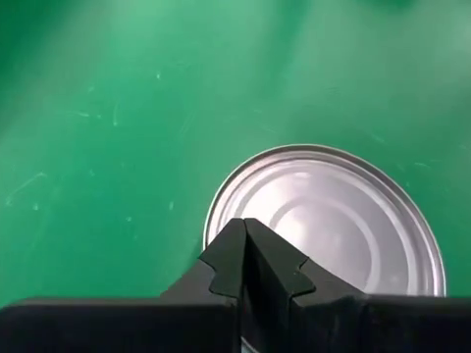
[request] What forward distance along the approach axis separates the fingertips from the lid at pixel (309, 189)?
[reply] 24 mm
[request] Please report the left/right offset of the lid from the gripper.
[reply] 28 mm to the right
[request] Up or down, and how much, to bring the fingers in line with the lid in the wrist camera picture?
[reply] 7 mm up
